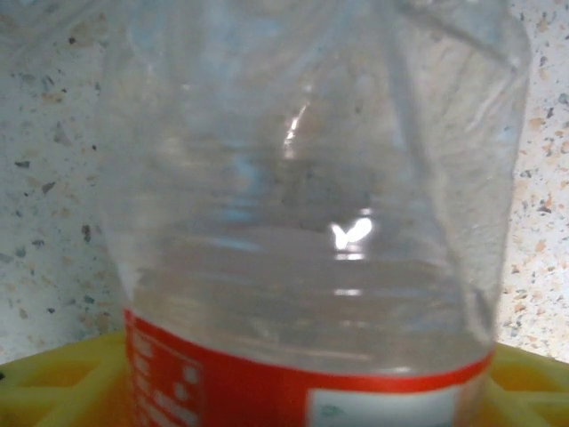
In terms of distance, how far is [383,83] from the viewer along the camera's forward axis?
0.087 m

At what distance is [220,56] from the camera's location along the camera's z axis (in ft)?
0.268

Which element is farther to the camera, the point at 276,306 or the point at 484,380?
the point at 276,306

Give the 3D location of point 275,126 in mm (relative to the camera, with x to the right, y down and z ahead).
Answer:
(-2, -21, 85)

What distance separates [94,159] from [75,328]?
0.146ft

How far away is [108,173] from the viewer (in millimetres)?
84

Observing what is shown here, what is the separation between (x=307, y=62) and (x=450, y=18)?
1.51 inches

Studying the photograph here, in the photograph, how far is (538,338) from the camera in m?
0.103

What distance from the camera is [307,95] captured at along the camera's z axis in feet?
0.278

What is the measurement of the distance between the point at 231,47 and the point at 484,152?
2.78 inches

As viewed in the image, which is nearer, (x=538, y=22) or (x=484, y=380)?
(x=484, y=380)

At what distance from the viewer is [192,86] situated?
82 millimetres

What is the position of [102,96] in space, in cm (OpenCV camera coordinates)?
(-4.3, -2.8, 8.1)

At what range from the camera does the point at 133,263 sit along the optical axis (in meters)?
0.087

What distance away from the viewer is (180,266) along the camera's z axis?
8.6 cm

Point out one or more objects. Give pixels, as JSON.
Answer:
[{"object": "red label", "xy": [253, 387]}]

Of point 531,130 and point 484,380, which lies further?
point 531,130

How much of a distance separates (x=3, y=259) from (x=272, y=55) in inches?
3.28
